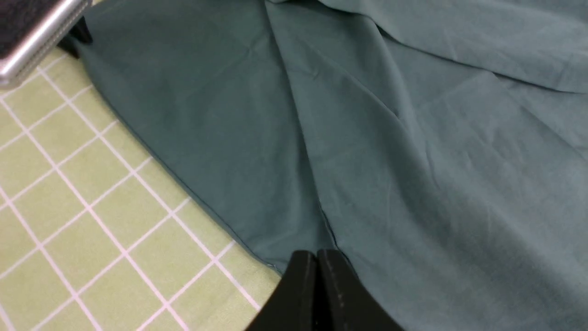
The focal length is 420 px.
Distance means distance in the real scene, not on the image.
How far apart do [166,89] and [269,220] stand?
0.15 metres

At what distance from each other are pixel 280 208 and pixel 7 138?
0.23 meters

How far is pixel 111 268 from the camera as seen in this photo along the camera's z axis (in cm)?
28.4

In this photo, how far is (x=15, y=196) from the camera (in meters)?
0.31

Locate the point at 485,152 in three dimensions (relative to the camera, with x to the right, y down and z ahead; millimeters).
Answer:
(138, -16, 315)

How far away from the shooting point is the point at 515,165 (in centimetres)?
31.0

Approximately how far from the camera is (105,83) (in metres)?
0.35

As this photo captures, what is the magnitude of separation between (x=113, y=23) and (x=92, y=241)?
21.6 centimetres

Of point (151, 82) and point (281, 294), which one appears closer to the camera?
point (281, 294)

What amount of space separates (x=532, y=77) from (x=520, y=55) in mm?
23

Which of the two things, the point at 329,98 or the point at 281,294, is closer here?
the point at 281,294

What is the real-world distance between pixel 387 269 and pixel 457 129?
12.7cm

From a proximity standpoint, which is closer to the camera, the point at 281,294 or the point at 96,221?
the point at 281,294

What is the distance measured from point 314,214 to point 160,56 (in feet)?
0.68

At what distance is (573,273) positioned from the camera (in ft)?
0.88

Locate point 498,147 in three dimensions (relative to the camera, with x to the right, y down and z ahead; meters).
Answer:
(0.148, -0.020, 0.317)

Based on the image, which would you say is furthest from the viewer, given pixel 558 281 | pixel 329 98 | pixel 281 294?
pixel 329 98

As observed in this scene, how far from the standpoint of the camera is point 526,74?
34.3 cm

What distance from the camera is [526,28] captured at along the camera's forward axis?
1.186ft

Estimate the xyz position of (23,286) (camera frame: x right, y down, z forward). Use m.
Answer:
(-0.186, 0.076, 0.278)

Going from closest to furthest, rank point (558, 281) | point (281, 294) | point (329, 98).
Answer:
point (281, 294), point (558, 281), point (329, 98)

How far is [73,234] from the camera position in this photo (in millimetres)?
296

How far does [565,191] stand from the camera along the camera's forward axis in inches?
11.78
